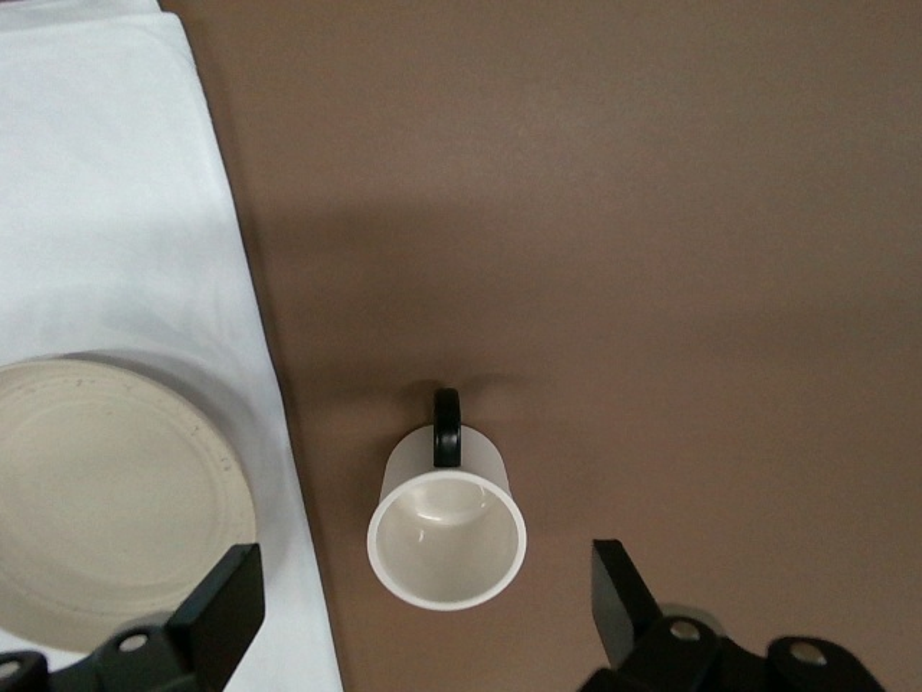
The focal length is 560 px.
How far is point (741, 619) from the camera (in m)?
0.46
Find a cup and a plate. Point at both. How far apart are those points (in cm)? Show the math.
Cup: pixel (447, 529), depth ≈ 41.8 cm
Plate: pixel (126, 498), depth ≈ 39.8 cm
Gap across the image ≈ 23.2 cm
Depth gap = 41.8 − 39.8 = 2.0 cm
Straight-line distance = √(gap across the image² + depth gap²) = √(23.2² + 2.0²) = 23.3 cm
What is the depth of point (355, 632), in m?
0.45
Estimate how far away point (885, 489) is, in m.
0.43
